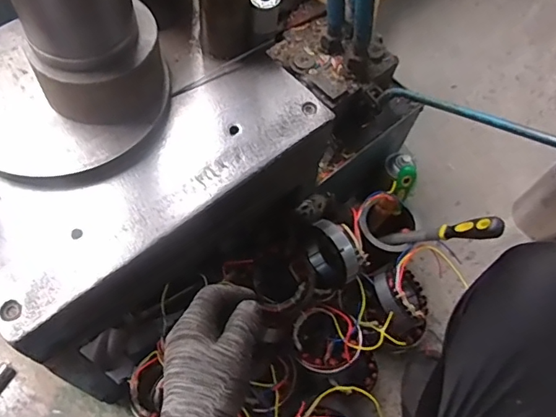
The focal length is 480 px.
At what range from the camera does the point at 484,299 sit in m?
0.55

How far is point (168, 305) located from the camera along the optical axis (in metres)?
0.79

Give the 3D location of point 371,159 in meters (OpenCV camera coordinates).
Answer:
(0.189, -0.099, 1.023)

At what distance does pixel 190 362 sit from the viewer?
388mm

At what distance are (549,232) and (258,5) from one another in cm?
80.6

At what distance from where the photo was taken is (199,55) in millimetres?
657

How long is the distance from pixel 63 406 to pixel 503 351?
70.7cm

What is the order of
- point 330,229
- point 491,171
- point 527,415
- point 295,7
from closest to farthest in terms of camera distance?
point 527,415
point 330,229
point 295,7
point 491,171

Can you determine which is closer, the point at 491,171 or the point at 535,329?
the point at 535,329

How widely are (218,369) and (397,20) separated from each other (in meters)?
1.21

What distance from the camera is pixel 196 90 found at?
62.0 cm

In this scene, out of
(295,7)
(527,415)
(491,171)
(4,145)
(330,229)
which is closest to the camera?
(527,415)

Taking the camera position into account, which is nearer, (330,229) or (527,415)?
(527,415)

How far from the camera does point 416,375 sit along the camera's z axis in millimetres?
888

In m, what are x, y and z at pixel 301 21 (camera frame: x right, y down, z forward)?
(0.036, -0.317, 0.838)

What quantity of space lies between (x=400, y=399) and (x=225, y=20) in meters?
0.70

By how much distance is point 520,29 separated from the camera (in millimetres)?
1423

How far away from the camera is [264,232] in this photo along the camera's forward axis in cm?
84.7

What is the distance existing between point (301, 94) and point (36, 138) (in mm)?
333

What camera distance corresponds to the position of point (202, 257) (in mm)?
824

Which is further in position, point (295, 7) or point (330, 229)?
point (295, 7)

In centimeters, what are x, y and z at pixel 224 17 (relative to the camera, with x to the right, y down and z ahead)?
(-7.0, -23.8, 60.6)

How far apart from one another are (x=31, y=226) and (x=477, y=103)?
112.0 centimetres
